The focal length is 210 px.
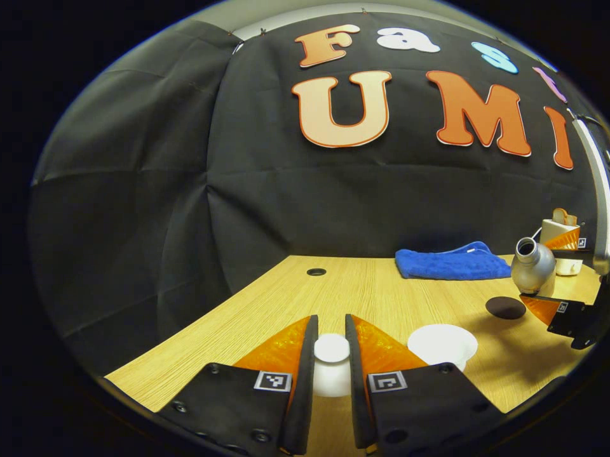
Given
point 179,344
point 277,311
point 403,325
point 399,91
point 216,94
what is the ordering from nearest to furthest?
point 179,344 → point 403,325 → point 277,311 → point 399,91 → point 216,94

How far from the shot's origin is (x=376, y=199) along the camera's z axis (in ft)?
1.937

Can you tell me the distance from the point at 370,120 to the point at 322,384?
0.662 meters

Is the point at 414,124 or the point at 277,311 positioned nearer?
the point at 277,311

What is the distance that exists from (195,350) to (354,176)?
62.1cm

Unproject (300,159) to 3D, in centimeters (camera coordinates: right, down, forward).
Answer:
(-1.7, -24.8, 61.3)

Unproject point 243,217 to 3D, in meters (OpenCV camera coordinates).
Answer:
(-0.221, -0.045, 0.699)

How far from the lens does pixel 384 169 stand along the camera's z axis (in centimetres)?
55.2

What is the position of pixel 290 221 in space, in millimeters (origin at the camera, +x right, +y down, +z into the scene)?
(-51, -28, 691)

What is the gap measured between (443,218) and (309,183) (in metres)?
0.448

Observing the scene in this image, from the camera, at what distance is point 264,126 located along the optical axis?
60.4cm

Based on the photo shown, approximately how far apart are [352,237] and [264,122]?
1.759 feet

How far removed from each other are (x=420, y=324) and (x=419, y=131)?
57.5cm

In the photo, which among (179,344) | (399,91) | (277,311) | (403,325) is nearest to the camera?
(179,344)

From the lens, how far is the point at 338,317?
0.336m

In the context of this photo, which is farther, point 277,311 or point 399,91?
point 399,91

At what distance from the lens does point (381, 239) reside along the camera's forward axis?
627mm

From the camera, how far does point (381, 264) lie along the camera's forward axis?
1.937ft

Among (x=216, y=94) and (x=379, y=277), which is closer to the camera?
(x=379, y=277)

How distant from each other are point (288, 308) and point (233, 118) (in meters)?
0.716

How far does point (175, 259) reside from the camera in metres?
0.515

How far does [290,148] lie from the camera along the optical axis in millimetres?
610

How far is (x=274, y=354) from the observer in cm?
8.8
